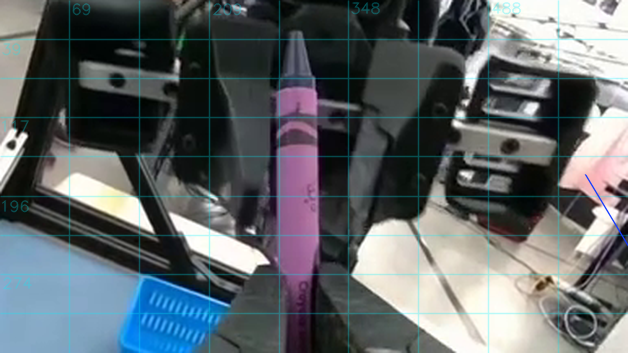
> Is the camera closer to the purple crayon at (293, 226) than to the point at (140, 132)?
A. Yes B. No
A
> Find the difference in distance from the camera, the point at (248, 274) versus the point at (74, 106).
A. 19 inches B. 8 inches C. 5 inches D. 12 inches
A
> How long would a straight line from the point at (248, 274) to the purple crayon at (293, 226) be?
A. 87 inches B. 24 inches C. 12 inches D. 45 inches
B
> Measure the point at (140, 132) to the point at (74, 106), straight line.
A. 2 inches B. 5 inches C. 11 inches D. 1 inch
D
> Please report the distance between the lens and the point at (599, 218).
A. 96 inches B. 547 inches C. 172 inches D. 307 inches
C
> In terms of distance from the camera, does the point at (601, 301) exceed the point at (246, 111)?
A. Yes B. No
A
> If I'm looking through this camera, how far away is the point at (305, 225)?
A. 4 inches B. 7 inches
A
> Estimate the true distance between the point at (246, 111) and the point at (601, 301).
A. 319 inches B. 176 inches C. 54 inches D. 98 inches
B
